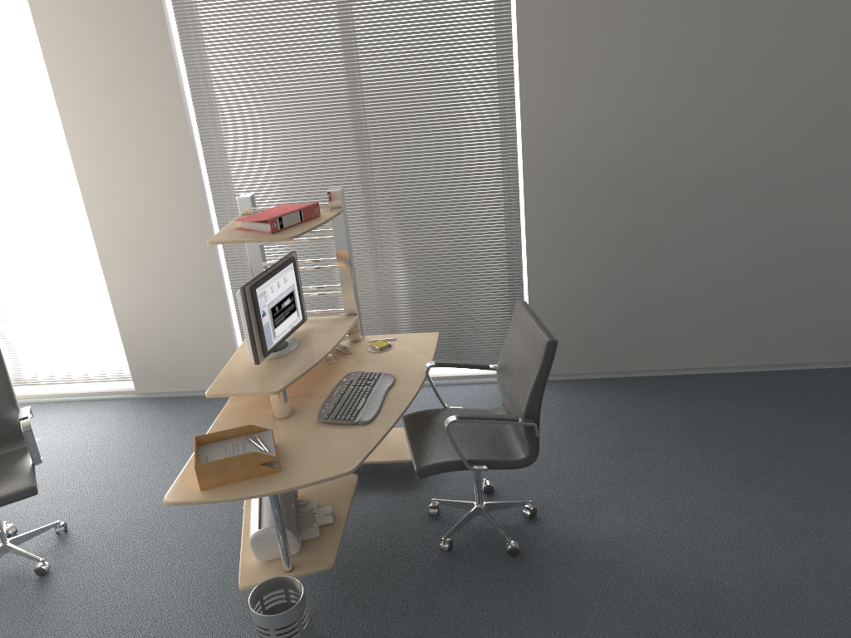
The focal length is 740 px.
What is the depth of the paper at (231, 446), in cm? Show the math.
Opposite edges: (197, 450), (273, 442)
Real span ≈ 30.7 cm
Apparent span = sqrt((273 - 197)^2 + (450 - 442)^2) = 76 px
Depth = focal length * real span / apparent span = 740 * 30.7 / 76 = 298.9 cm
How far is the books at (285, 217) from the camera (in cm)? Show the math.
Opposite edges: (242, 228), (319, 203)
Real span ≈ 39.0 cm
Apparent span = sqrt((319 - 242)^2 + (228 - 203)^2) = 81 px
Depth = focal length * real span / apparent span = 740 * 39.0 / 81 = 356.3 cm
